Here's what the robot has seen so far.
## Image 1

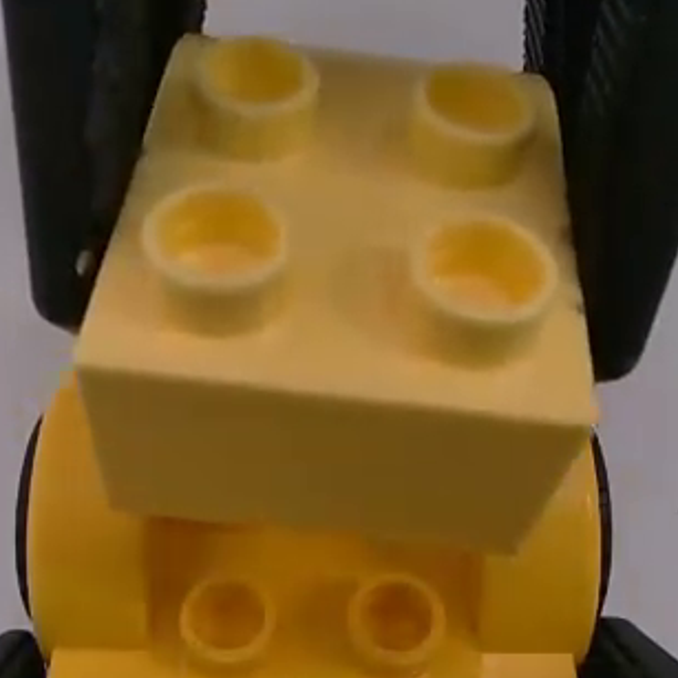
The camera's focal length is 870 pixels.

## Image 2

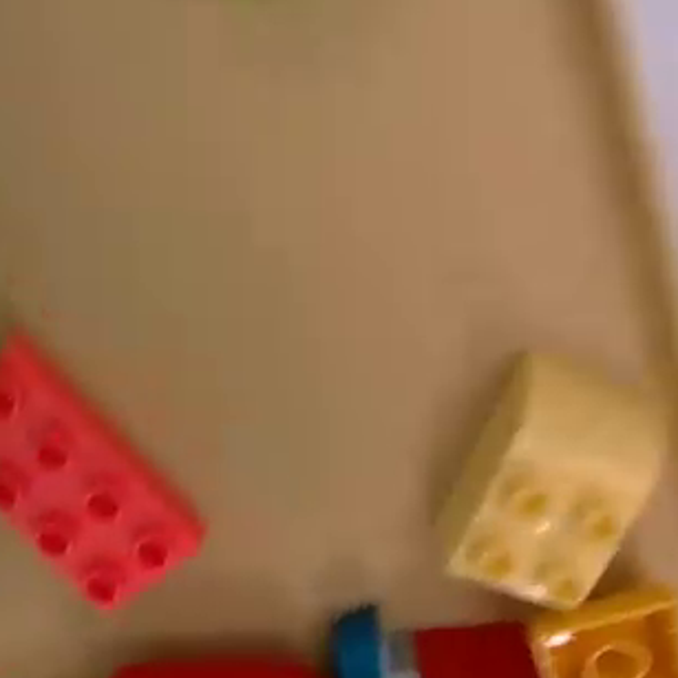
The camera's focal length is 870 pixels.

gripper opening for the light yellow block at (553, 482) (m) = 0.04
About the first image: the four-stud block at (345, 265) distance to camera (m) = 0.06
